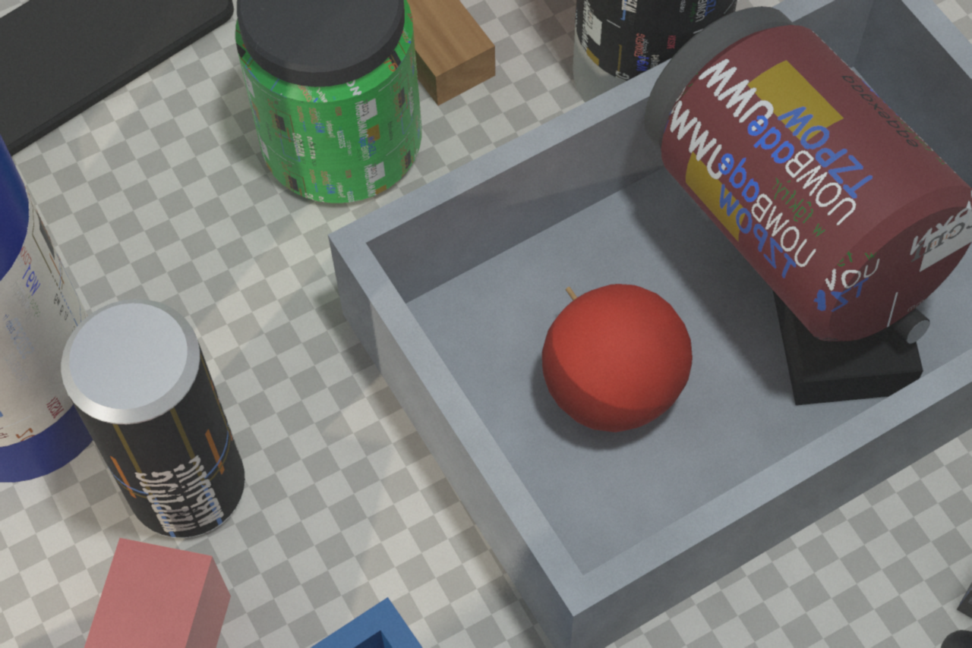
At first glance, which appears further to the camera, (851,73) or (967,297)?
(967,297)

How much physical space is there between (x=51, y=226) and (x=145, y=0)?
0.443 feet

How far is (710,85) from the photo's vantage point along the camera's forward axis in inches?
28.64

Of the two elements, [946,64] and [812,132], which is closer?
[812,132]

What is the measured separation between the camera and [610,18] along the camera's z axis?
0.789 metres

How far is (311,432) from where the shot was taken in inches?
30.98

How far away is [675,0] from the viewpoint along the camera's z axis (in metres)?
0.764

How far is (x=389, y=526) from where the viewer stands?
2.512ft

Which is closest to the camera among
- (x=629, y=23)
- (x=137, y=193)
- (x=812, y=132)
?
(x=812, y=132)

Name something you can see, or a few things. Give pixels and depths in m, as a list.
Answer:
- can (155, 416): 0.649 m

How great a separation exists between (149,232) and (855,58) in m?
0.361

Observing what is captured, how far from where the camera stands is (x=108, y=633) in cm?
69.1

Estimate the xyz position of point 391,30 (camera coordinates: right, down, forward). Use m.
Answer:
(-0.041, -0.128, 0.752)

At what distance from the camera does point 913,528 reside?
762mm

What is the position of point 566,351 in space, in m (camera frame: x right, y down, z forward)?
(0.034, 0.012, 0.738)

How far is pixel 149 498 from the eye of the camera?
0.718 m

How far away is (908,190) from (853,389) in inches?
4.89

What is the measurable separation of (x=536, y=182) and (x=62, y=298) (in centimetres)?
21.9
